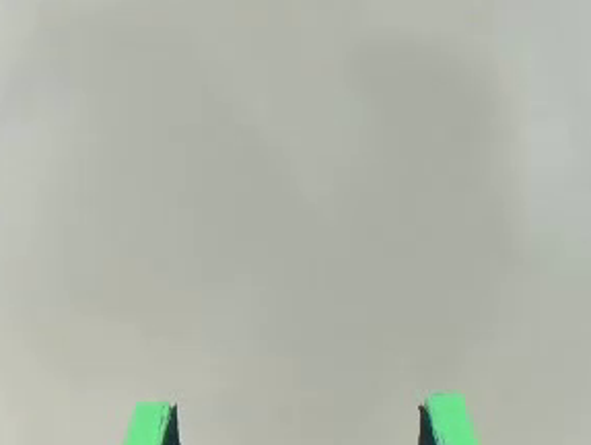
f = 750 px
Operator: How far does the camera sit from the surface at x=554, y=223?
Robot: 38.4 cm
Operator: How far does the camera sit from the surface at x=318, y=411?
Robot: 33.4 cm
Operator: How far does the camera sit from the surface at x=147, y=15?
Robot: 47.3 cm
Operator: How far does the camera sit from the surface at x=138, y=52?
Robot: 45.5 cm
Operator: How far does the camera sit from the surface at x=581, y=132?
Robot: 41.6 cm
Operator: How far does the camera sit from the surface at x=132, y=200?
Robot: 39.7 cm
